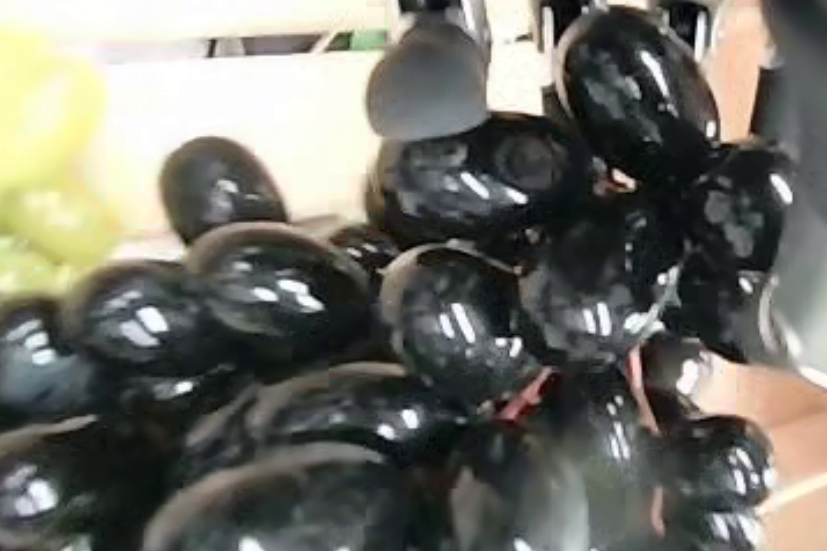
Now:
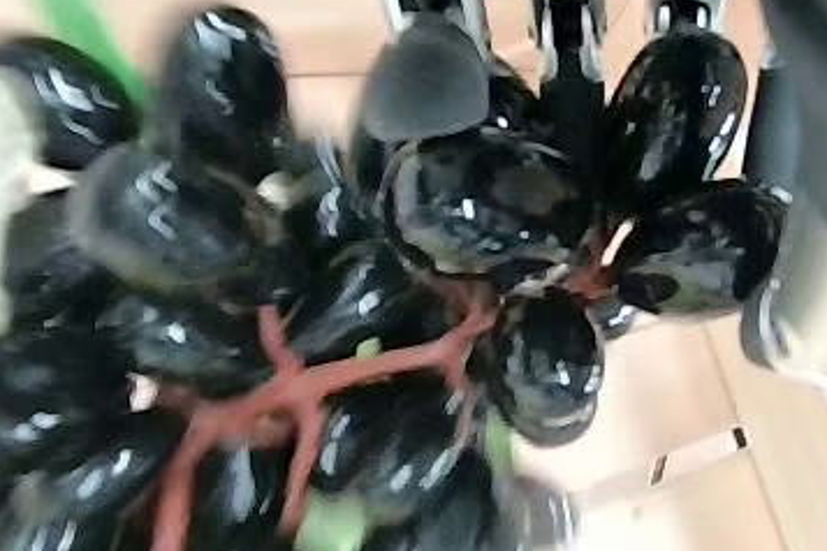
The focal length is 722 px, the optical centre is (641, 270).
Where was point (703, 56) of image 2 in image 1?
moved
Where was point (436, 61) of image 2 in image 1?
on the gripper
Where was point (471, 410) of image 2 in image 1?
moved
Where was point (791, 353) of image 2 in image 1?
on the gripper
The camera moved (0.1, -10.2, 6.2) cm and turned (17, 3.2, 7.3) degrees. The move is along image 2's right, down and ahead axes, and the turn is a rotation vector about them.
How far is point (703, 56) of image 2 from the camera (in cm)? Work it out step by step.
Match in image 1: it moved, so can't triangulate
Depth ≈ 12.4 cm
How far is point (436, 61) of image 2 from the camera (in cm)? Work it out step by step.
Match in image 1: it moves with the camera, so can't triangulate
Depth ≈ 10.4 cm
